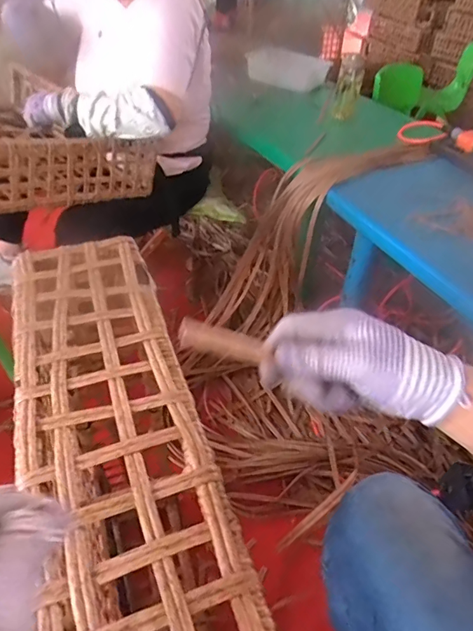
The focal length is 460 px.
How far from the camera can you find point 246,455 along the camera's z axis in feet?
3.548

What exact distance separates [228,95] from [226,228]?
1.532 feet

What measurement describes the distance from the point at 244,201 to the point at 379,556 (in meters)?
1.715

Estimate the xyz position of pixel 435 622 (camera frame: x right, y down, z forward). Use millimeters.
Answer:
(167, 257, 389)

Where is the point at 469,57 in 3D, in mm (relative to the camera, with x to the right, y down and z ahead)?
(1202, -1330, 2397)

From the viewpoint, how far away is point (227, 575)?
0.884 ft

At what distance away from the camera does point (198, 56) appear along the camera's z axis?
3.369ft

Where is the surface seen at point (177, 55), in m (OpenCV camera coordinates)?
(-0.130, -0.568, 1.015)

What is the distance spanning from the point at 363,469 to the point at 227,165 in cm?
134.0

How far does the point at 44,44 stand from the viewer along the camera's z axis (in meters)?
1.169

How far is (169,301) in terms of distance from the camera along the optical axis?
1.454 meters

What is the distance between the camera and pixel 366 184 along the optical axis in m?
1.196

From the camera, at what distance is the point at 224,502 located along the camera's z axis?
0.998ft

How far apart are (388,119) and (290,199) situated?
1.575 ft

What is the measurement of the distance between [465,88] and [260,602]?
278.2 centimetres

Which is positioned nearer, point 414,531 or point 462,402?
point 462,402

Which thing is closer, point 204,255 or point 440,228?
point 440,228

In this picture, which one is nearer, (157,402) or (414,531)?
(157,402)

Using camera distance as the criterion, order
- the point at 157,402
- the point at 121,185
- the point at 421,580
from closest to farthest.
1. the point at 157,402
2. the point at 421,580
3. the point at 121,185

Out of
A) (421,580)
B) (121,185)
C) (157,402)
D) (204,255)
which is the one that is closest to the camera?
(157,402)

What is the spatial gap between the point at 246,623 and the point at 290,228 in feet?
3.335

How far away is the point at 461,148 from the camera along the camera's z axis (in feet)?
3.792

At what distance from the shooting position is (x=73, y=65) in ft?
3.849
